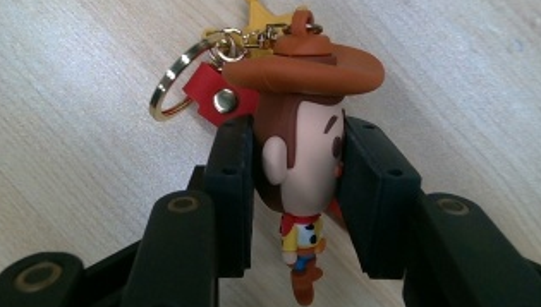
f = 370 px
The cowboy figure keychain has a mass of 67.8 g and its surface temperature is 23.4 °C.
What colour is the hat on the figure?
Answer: Brown
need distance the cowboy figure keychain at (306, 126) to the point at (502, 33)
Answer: 8.5 cm.
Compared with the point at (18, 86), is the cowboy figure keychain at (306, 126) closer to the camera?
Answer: Yes.
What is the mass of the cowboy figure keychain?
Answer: The cowboy figure keychain has a mass of 67.8 g.
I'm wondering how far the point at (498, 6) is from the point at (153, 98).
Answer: 11.3 cm.
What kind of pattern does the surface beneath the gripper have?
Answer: Light wood grain
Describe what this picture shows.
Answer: A black gripper holds a cowboy figure keychain by its head above a light wood-grain surface.
